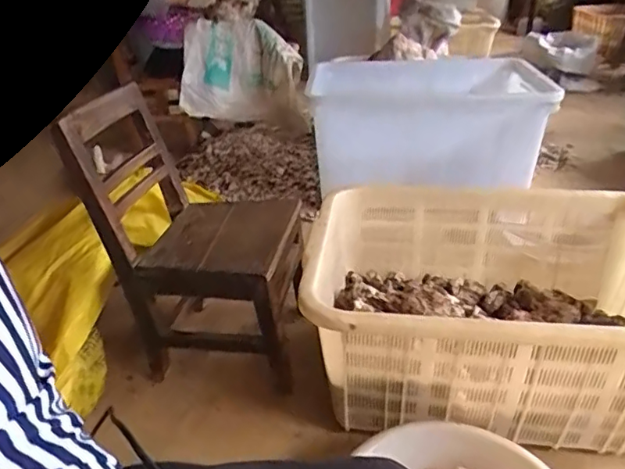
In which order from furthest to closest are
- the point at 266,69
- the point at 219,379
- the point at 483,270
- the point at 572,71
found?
the point at 572,71, the point at 266,69, the point at 483,270, the point at 219,379

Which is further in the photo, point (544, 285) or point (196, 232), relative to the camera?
point (544, 285)

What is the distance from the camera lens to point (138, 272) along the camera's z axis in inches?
35.57

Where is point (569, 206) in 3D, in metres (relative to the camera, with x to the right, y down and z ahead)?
(0.491, -0.053, 1.015)

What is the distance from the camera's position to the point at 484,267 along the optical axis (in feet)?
3.702

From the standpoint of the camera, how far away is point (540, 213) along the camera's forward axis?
1050 mm

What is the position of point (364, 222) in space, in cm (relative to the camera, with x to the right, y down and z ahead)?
(10.8, -2.5, 111.0)

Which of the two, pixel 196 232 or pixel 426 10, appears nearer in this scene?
pixel 196 232

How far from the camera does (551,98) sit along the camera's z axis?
4.305 ft

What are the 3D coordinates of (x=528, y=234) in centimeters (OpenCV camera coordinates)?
(46.2, 0.1, 113.7)

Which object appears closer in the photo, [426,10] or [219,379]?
[219,379]

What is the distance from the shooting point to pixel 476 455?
2.516ft

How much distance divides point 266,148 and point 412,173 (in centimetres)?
54.4

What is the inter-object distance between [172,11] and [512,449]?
1.706m

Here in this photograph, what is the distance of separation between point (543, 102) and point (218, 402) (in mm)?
1052

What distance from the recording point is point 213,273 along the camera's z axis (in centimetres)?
85.8

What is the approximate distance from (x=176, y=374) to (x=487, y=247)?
2.205ft

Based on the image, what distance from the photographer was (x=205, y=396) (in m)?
1.008

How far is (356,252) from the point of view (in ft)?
3.774

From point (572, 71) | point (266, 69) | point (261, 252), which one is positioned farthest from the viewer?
point (572, 71)

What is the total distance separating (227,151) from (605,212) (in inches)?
46.57

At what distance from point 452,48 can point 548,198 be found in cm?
190.4

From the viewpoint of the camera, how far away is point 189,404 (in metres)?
1.012
